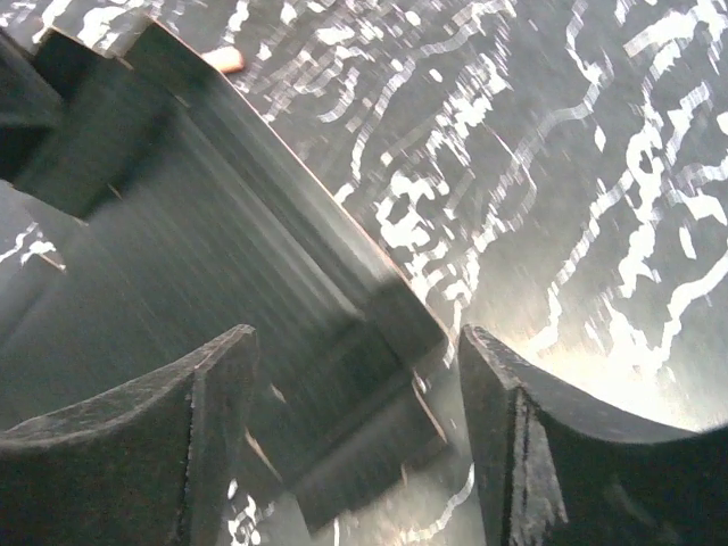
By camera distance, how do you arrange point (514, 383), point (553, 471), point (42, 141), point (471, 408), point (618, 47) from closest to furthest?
1. point (553, 471)
2. point (514, 383)
3. point (471, 408)
4. point (42, 141)
5. point (618, 47)

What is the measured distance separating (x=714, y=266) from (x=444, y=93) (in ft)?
0.56

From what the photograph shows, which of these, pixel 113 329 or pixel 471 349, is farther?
pixel 113 329

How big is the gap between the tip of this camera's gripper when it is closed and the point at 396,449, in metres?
0.06

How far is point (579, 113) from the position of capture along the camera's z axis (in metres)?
0.26

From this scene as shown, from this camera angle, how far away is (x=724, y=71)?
249 mm

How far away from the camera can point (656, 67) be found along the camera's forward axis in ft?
0.85

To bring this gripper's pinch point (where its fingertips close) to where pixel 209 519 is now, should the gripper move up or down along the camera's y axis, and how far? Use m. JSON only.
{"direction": "down", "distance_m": 0.035}

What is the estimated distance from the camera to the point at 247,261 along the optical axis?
0.21m

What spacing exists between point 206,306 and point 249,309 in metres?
0.02

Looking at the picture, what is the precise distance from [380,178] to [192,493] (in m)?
0.22

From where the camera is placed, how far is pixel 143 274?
0.23 m

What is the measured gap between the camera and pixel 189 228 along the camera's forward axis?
0.728 feet

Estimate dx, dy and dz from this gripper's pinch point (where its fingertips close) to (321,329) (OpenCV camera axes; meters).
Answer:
(-0.014, 0.004, 0.052)

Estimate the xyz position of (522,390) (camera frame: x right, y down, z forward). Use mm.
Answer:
(30, 22, 90)

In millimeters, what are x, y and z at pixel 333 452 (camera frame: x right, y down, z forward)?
(-12, 72, 197)

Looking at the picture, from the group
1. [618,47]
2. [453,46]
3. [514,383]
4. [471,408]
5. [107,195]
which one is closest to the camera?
[514,383]

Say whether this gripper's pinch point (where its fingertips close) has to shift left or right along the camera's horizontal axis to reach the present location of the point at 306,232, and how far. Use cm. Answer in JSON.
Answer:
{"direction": "left", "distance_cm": 2.1}

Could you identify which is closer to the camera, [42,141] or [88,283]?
[42,141]

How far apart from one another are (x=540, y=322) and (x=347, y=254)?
0.10 m

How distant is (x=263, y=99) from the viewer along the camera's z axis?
1.072 feet

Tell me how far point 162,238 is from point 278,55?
0.17 metres

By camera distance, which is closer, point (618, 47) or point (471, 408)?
point (471, 408)

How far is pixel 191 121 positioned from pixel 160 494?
0.17 meters

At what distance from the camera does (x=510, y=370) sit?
0.10 meters

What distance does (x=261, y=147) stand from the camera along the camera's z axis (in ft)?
0.68

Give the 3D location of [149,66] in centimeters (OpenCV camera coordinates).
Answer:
(-8.9, -8.6, 20.9)
